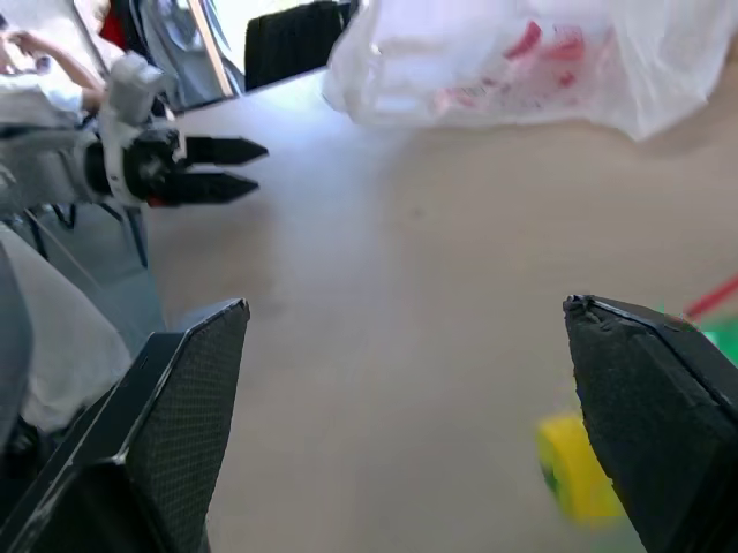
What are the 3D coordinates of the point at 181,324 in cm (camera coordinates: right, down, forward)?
(-3.1, 0.8, 7.9)

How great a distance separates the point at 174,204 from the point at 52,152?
0.107 m

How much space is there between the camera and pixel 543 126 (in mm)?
396

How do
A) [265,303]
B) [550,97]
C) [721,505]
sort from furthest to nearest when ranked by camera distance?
[550,97] → [265,303] → [721,505]

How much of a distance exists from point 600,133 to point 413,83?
18.6 centimetres

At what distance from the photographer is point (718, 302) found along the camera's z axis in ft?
0.629

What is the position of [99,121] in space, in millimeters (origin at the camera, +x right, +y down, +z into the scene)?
(-215, -126, 368)

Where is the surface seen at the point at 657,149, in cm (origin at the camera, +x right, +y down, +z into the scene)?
(21.3, -9.1, 32.4)

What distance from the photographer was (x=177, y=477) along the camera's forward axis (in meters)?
0.064

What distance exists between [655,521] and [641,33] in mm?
321

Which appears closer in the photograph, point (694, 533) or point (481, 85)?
point (694, 533)

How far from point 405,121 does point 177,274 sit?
10.83 inches

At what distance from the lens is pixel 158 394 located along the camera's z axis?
0.062 meters

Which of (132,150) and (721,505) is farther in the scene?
(132,150)

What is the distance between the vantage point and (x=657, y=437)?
67 millimetres

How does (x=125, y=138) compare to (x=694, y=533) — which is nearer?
(x=694, y=533)

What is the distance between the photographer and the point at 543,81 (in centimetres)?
41.1

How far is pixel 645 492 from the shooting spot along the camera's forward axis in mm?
69

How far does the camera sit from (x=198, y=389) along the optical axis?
73mm

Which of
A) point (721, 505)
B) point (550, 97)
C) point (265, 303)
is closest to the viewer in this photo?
point (721, 505)

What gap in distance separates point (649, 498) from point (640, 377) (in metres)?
0.018

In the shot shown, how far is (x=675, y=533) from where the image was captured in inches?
2.50
